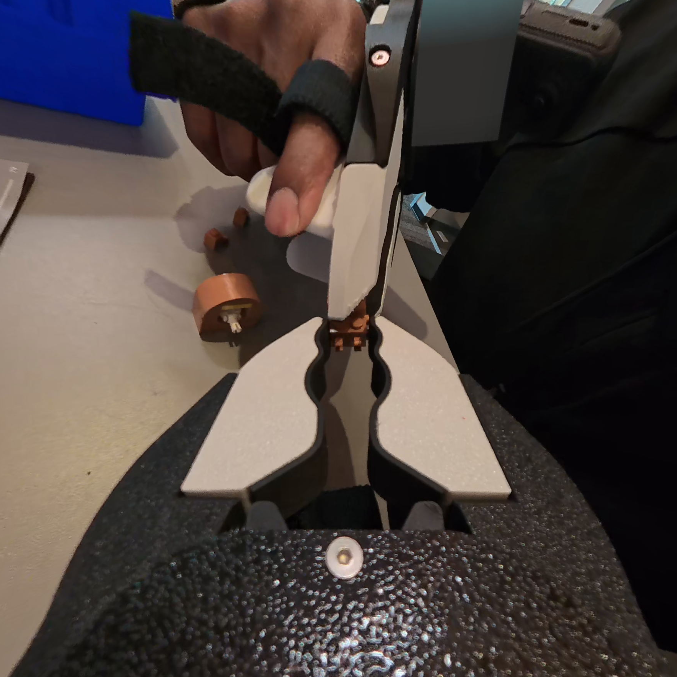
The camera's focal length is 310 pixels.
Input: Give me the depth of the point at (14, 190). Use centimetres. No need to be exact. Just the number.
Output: 16
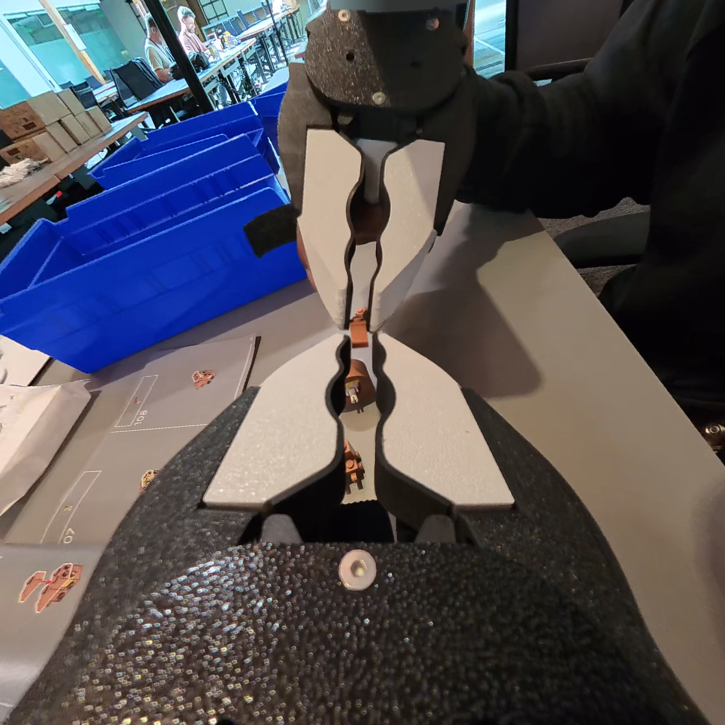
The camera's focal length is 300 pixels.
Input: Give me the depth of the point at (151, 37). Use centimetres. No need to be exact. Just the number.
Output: 331
